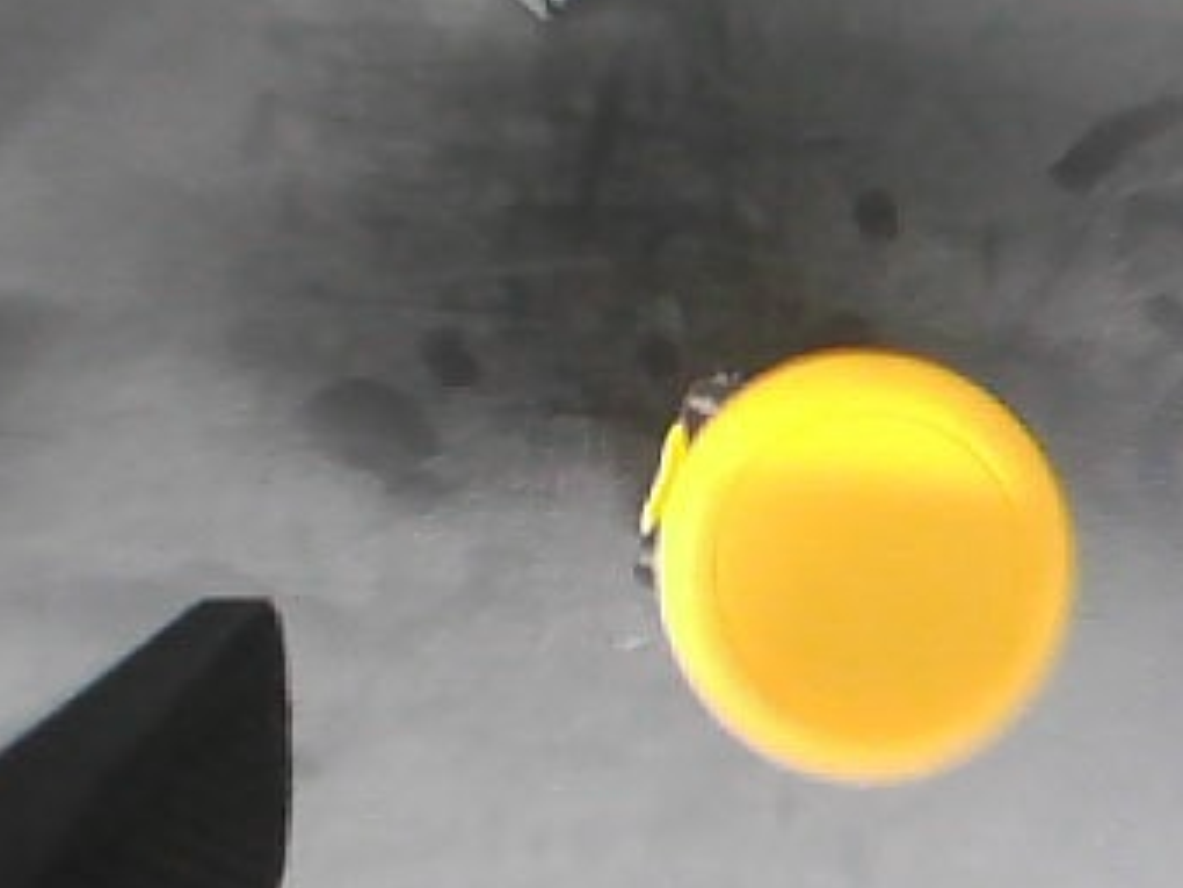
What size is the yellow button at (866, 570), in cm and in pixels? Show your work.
Actual size: about 3.9 cm
Edge pixels: (866, 353), (866, 778)
Size in pixels = 778 - 353 = 425 px
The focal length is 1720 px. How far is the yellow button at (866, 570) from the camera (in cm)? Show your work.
Depth = focal length * actual size / size in pixels = 1720 * 3.9 / 425 = 15.8 cm
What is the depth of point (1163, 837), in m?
0.234
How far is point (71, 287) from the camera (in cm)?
22.9
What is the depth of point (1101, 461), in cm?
23.7
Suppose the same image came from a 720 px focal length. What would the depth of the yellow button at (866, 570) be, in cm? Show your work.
Depth = focal length * actual size / size in pixels = 720 * 3.9 / 425 = 6.6 cm
